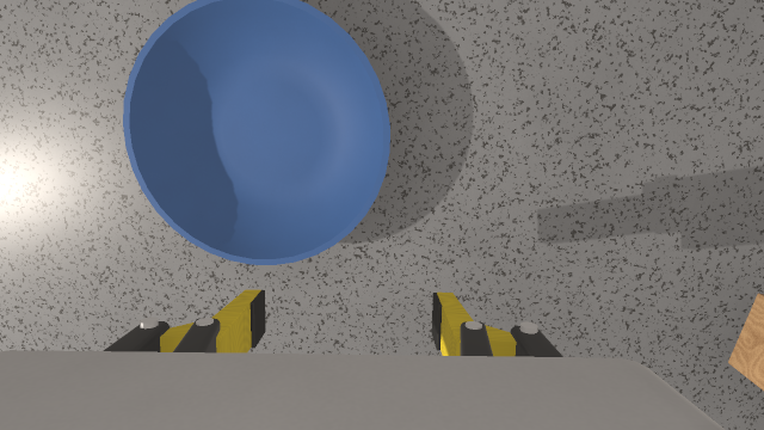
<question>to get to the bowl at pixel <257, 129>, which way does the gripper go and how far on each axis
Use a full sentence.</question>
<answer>The bowl is 5.0 cm left, 6.8 cm up and 7.3 cm forward.</answer>
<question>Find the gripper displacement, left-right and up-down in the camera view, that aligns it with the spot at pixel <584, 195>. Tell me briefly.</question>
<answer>Shift it 11.5 cm right and 3.5 cm up.</answer>
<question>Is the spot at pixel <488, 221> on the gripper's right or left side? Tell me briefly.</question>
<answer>My answer: right.</answer>
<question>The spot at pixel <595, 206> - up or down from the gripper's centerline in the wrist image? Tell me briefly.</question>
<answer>Move up in the image.</answer>
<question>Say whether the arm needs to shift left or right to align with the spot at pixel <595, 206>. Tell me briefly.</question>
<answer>Right, judging by the image.</answer>
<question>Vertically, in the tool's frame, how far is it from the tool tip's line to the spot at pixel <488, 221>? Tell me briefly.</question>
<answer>Nudge it 2.1 cm up.</answer>
